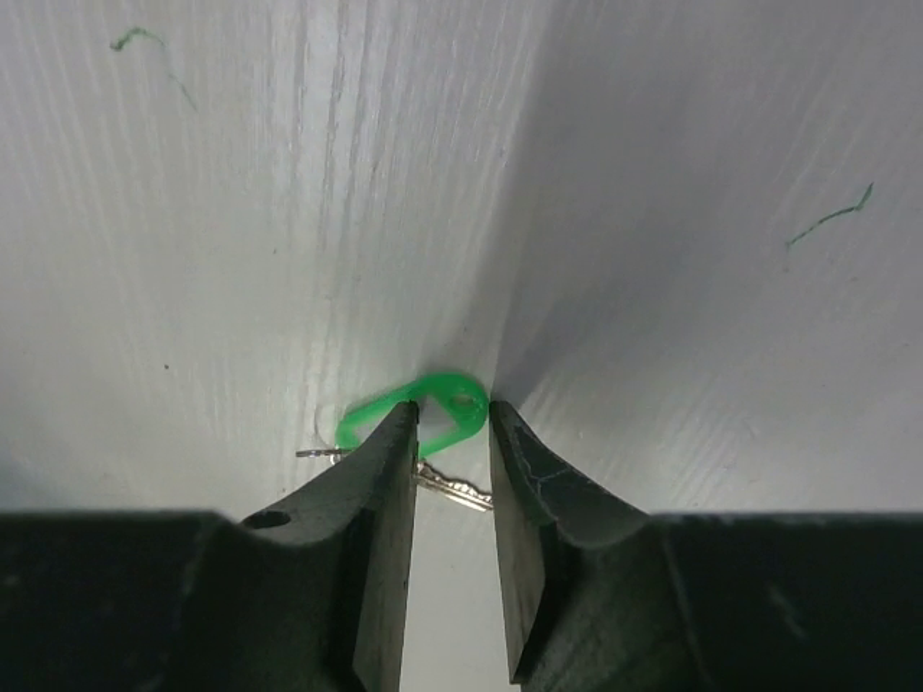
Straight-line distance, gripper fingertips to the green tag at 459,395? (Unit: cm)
0.5 cm
